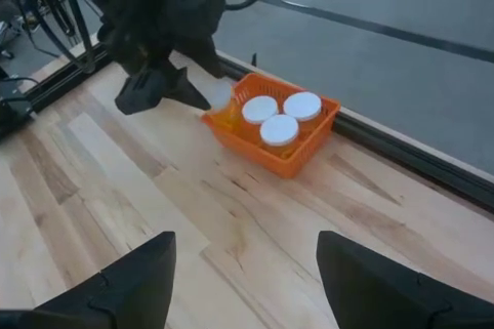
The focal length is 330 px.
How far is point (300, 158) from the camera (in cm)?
40.4
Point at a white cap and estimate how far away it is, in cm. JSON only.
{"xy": [279, 129], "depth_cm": 39.4}
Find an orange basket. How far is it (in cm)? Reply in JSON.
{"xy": [256, 85], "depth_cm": 48.9}
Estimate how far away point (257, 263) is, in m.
0.376
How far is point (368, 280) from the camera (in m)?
0.076
